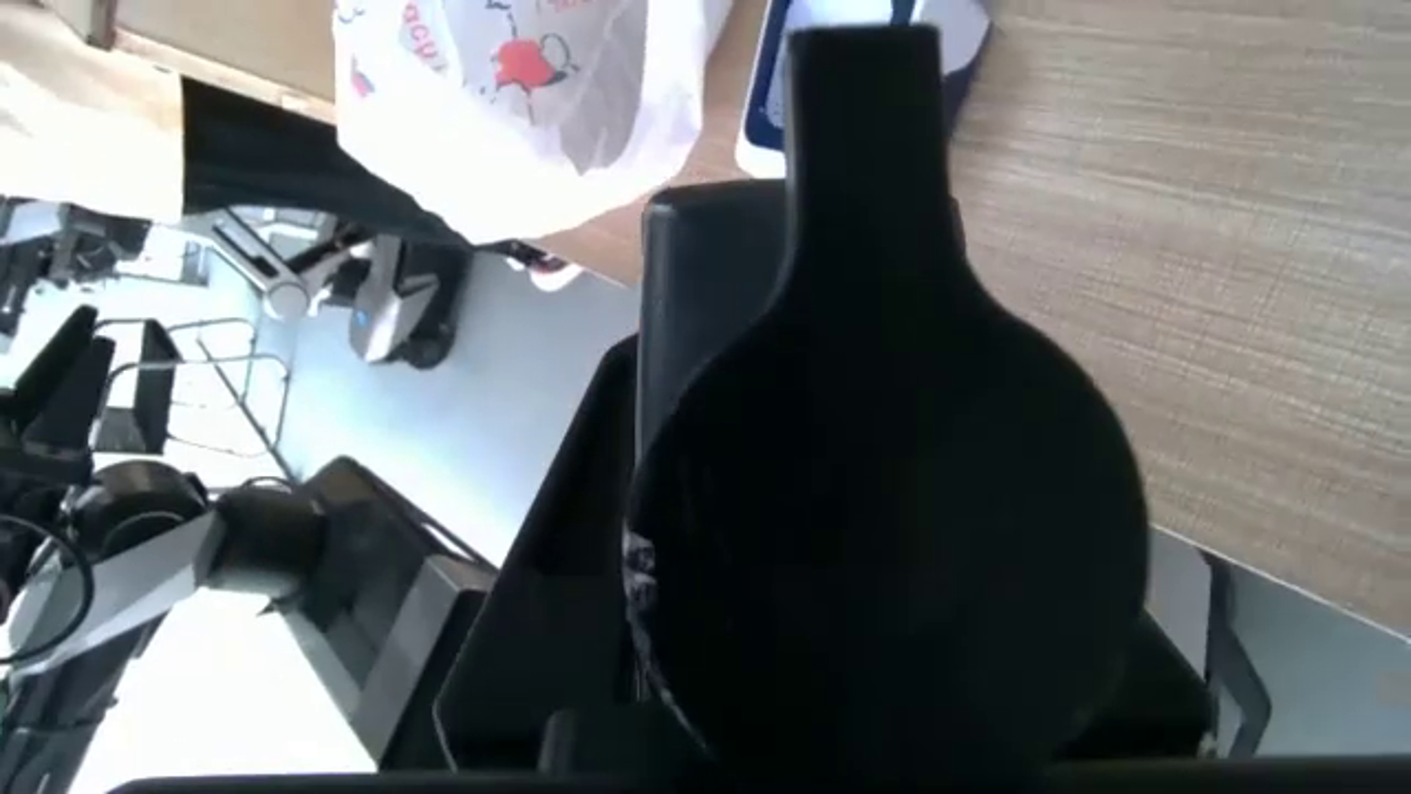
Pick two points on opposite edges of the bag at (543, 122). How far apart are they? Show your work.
Actual size ≈ 23.0 cm
Edges: (338, 122), (699, 122)
Apparent size = 699 - 338 = 361 px
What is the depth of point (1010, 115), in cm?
35.4
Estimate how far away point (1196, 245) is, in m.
0.299
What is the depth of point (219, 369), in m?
3.331
